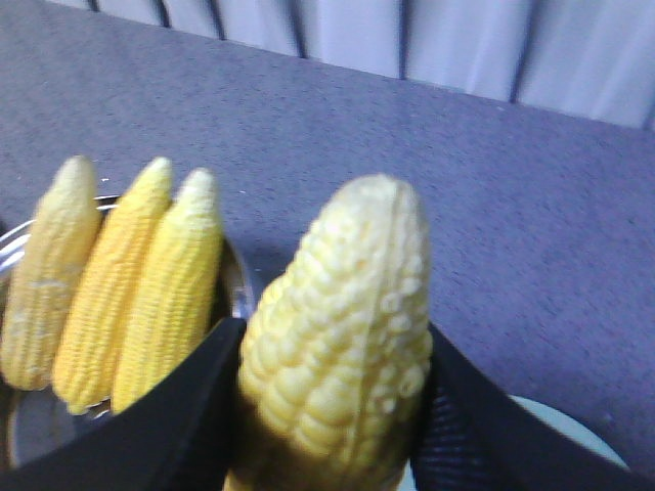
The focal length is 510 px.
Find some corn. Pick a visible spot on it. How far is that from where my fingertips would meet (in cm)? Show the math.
Where the fingertips would meet: pixel (327, 357), depth ≈ 12.0 cm
Corn: pixel (338, 343), depth ≈ 8.6 cm
Forward = object depth − fingertip depth = 8.6 − 12.0 = -3.4 cm
Right of the fingertips ≈ 0.2 cm
Down from the fingertips ≈ -1.1 cm
Straight-line distance = √(forward² + right² + down²) = √((-3.4)² + 0.2² + (-1.1)²) = 3.6 cm
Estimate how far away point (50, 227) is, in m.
0.327
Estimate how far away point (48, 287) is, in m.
0.341
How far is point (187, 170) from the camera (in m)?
0.549
